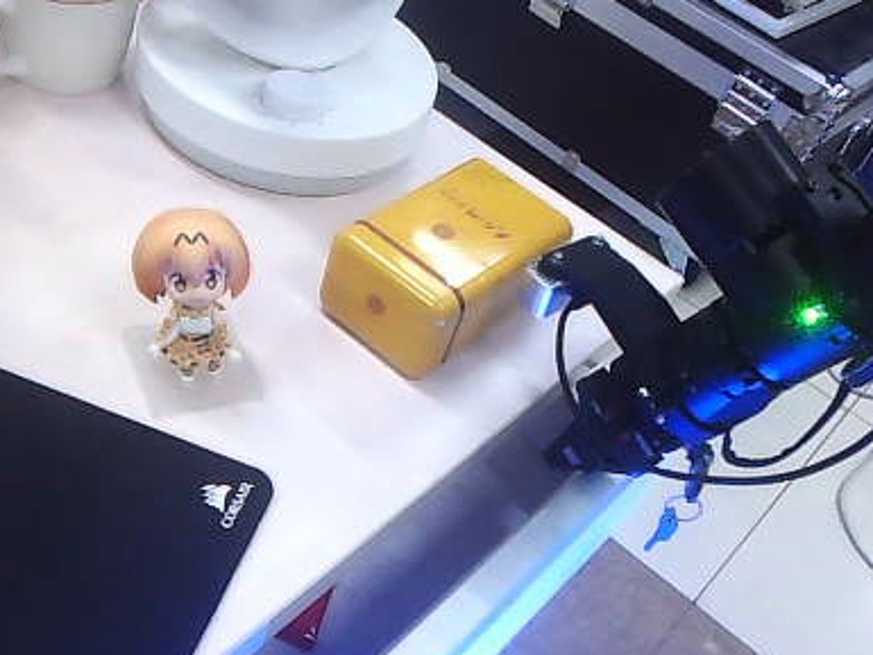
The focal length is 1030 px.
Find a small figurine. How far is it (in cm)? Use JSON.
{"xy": [189, 257], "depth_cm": 47.8}
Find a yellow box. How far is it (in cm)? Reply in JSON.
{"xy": [422, 273], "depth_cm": 55.4}
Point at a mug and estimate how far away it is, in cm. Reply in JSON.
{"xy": [60, 46], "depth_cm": 65.9}
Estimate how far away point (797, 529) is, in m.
1.60
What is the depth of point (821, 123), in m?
1.60
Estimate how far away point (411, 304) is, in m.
0.55
